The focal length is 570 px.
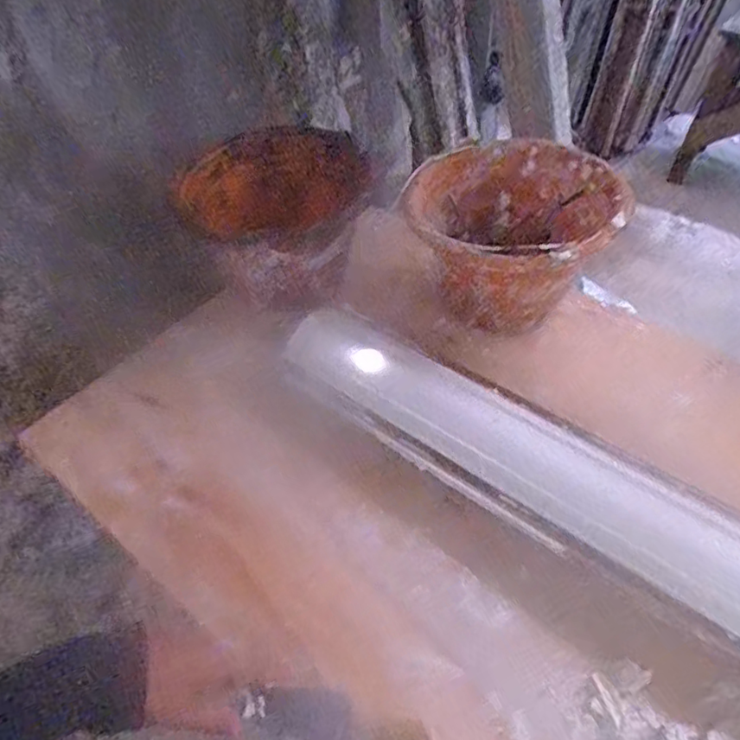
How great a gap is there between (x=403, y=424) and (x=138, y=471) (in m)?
0.293

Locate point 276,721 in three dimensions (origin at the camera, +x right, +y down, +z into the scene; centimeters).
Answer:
(-6.9, 26.0, 42.2)

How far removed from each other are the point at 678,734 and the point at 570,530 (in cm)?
16.5

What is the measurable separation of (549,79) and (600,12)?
196.2 centimetres

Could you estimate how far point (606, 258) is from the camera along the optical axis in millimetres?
2021

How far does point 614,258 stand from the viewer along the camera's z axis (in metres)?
2.022

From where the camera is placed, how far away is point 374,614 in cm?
51.5

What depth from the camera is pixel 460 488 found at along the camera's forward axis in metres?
0.556

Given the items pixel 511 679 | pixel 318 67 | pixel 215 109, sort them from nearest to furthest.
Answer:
pixel 511 679
pixel 318 67
pixel 215 109

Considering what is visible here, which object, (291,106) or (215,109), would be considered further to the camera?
(215,109)

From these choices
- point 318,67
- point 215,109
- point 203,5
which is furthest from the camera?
point 215,109

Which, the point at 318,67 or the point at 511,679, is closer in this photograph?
the point at 511,679

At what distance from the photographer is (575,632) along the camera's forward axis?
48.5cm

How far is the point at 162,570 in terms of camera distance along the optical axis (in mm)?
549

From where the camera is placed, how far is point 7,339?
2.631 ft

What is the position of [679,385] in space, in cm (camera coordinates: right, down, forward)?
(36.6, 1.9, 67.3)

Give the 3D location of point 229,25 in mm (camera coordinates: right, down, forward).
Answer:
(-188, -461, 762)

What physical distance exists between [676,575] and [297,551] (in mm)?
333

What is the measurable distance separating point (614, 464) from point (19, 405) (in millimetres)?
818

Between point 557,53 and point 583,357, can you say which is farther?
point 557,53

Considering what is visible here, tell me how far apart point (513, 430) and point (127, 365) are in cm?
48.4

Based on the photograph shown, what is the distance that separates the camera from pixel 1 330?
0.790 metres

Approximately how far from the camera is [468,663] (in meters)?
0.482
